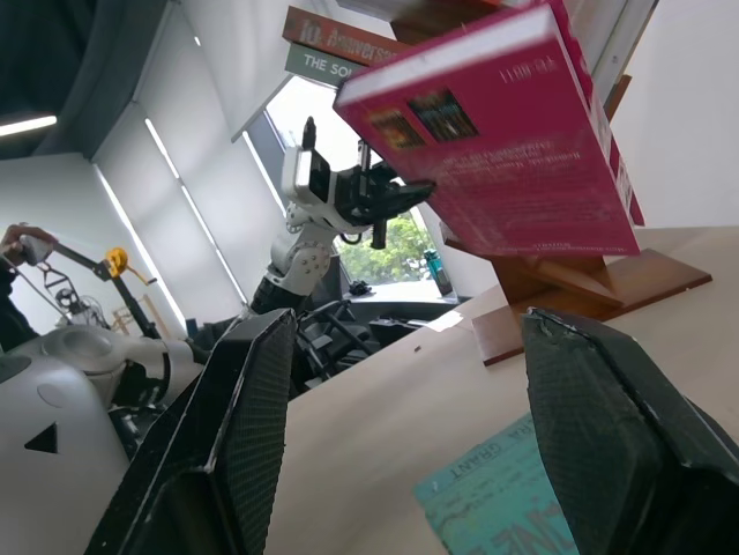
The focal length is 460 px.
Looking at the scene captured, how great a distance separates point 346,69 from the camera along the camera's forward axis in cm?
49.9

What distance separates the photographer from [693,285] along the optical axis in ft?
1.756

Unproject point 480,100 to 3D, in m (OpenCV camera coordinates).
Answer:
(0.081, -0.121, 0.311)

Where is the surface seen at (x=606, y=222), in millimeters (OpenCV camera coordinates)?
(209, -46, 388)

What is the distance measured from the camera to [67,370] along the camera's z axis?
35.4cm

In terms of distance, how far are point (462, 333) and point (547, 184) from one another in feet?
1.369

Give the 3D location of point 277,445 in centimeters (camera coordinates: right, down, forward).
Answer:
(-1.6, 3.1, 8.4)

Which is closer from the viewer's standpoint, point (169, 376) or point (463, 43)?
point (463, 43)

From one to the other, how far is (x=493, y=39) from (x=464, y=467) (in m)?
0.334

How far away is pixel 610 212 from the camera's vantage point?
1.225 feet

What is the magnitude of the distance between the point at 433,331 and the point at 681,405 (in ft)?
2.540

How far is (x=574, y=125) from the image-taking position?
30.2 cm

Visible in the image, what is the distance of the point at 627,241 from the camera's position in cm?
40.1

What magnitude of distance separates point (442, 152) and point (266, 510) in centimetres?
35.0

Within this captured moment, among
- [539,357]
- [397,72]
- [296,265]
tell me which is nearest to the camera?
[539,357]

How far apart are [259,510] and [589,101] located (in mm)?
309

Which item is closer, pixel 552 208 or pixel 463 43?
pixel 463 43

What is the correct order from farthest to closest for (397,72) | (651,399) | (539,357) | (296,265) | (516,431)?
(296,265) > (516,431) > (397,72) > (539,357) > (651,399)

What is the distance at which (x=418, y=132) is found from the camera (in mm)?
369

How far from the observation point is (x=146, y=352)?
473 millimetres

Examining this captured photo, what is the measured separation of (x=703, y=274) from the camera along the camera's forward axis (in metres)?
0.536

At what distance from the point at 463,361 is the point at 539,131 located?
40.7cm

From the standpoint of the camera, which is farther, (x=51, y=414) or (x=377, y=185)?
(x=377, y=185)
